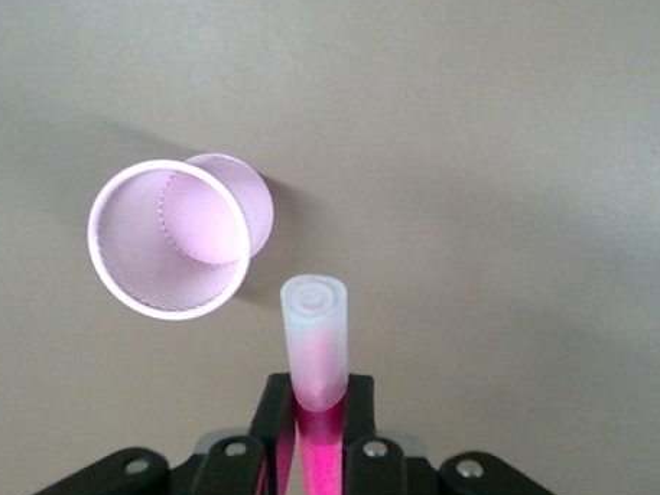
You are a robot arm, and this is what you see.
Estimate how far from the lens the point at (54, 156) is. ~402 mm.
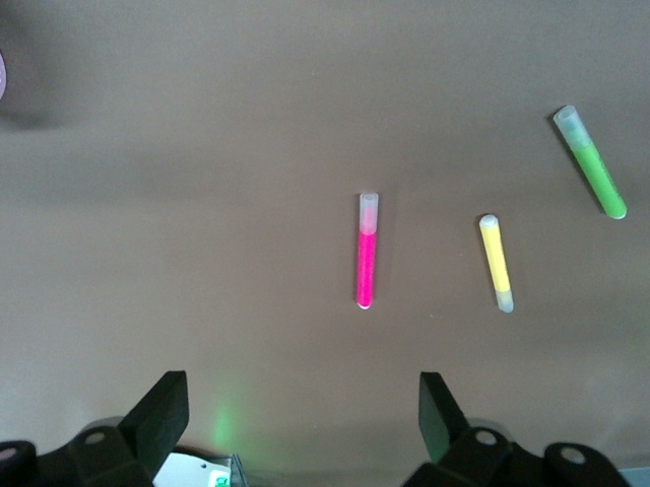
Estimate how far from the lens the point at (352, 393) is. ~522 mm.
